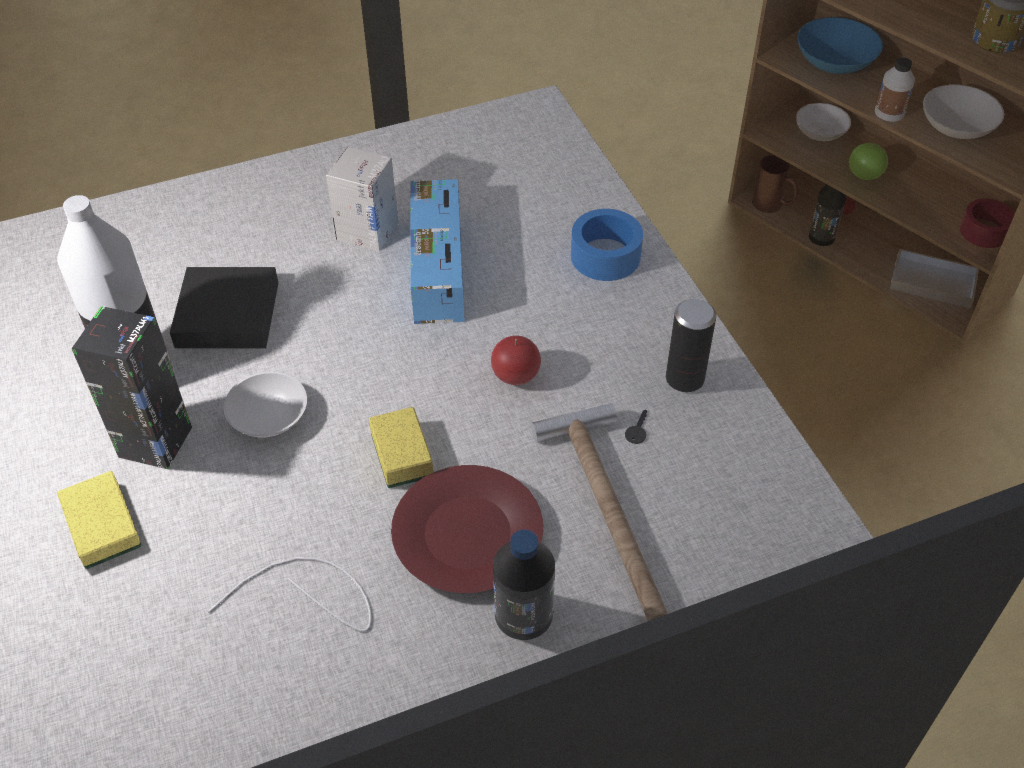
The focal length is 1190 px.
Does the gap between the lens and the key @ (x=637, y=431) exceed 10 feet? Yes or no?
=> no
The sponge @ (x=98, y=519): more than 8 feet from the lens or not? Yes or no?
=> no
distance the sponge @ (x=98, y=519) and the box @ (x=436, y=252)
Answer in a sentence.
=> It's about 1.9 feet.
